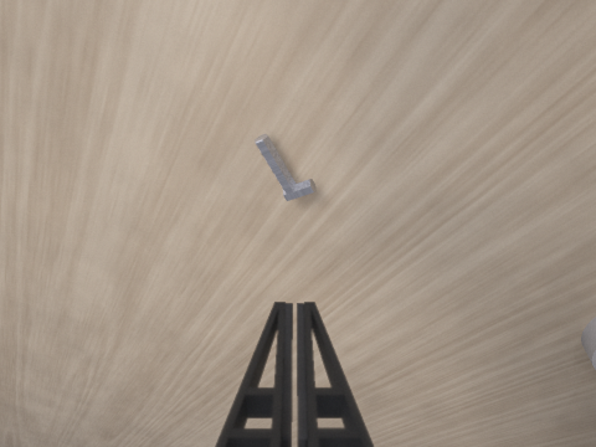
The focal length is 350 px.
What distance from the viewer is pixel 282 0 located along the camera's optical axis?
15.4 centimetres

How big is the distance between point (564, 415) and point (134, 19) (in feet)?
1.54

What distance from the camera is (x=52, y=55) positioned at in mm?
185

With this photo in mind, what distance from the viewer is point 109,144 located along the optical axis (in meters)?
0.22

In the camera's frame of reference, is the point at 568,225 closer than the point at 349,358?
Yes

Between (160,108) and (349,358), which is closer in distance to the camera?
(160,108)

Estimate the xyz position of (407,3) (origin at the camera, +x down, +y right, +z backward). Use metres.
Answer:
(-0.092, 0.046, -0.148)

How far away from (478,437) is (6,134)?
521 mm

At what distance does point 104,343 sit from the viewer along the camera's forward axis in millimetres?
388

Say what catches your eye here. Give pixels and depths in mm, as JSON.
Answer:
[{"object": "hex key", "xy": [282, 170], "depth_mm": 201}]

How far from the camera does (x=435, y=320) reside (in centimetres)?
27.9

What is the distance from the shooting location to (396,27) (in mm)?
154

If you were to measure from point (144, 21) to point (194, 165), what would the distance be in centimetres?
7.9

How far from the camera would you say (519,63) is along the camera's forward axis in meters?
0.16

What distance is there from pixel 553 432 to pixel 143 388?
0.47 m

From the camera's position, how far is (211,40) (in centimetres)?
16.9

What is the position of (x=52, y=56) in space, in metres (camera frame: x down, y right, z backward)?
(-0.088, -0.129, -0.185)
